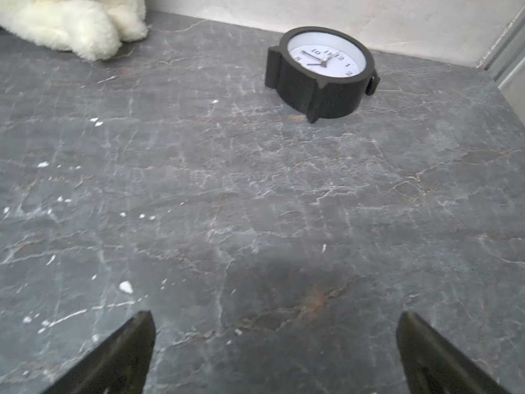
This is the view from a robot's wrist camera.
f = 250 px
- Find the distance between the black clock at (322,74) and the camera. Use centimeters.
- 26.0 centimeters
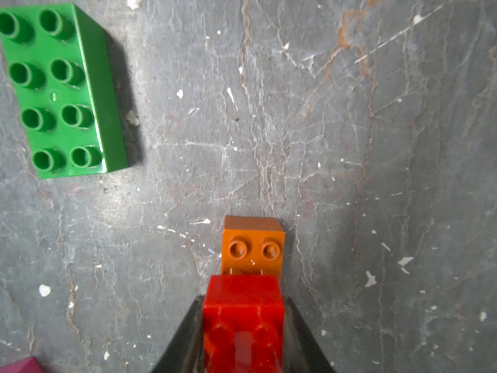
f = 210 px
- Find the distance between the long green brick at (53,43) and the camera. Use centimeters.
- 8.5 centimeters
